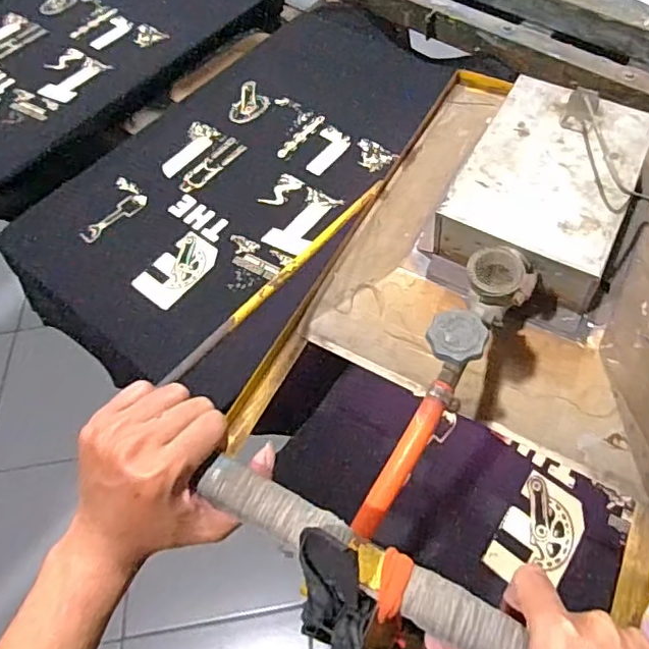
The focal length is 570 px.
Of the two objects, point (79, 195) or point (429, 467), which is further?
point (79, 195)

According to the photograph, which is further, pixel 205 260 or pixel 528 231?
pixel 205 260

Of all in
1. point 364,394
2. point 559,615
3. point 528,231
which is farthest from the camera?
point 364,394

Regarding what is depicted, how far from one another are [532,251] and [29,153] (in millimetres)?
780

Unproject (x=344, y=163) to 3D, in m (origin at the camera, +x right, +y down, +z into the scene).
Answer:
(0.030, -0.224, 0.768)

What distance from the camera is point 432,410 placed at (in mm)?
429

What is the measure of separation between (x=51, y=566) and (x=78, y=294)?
37.5 centimetres

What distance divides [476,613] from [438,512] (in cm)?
21.9

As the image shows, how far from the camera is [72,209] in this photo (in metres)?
0.778

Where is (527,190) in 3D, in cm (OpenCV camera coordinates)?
(18.1, -11.9, 47.9)

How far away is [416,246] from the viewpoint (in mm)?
558

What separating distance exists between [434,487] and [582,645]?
0.879ft

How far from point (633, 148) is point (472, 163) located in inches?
6.07

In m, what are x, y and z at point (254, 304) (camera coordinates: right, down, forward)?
(-0.058, -0.022, 0.520)

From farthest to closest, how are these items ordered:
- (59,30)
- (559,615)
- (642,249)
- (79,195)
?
1. (59,30)
2. (79,195)
3. (642,249)
4. (559,615)

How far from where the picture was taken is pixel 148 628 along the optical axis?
144.1 centimetres

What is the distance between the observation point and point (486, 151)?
1.659 ft

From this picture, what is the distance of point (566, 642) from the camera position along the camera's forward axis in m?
0.300

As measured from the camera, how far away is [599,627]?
30.4cm

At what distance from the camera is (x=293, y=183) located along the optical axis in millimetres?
764

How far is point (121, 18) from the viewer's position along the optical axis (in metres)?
0.974

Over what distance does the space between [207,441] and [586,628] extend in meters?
0.234

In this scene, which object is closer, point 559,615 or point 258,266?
point 559,615
